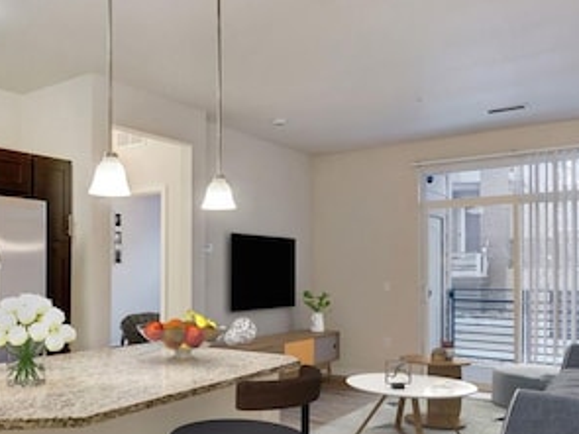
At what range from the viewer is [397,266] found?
25.0 feet

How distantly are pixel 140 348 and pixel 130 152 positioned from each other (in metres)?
3.98

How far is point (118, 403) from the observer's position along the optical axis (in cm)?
174

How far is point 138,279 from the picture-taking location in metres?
7.47

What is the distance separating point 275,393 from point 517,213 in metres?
5.70

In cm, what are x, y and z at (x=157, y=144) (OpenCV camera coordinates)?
(-134, -73, 622)

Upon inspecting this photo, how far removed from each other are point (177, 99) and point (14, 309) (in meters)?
3.67

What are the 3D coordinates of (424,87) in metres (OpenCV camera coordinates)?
(1.03, -1.01, 5.43)

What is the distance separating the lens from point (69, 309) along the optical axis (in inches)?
172

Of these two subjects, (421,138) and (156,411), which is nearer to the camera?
(156,411)

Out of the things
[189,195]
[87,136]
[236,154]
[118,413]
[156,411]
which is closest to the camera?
[118,413]

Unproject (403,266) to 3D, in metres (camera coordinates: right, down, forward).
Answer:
(1.27, 0.60, 7.58)

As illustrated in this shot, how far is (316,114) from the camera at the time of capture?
615cm

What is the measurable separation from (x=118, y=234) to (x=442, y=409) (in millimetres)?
4077

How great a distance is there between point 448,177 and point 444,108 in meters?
1.63

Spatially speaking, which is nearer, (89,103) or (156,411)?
(156,411)

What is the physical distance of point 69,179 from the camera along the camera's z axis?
4.43 metres

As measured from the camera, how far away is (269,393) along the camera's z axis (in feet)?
6.42

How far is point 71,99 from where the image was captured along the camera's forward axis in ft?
15.1

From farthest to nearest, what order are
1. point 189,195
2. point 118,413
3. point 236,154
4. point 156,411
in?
point 236,154, point 189,195, point 156,411, point 118,413

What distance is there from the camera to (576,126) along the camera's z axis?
6.90 metres

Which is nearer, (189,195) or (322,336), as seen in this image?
(189,195)

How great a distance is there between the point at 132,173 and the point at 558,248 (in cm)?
438
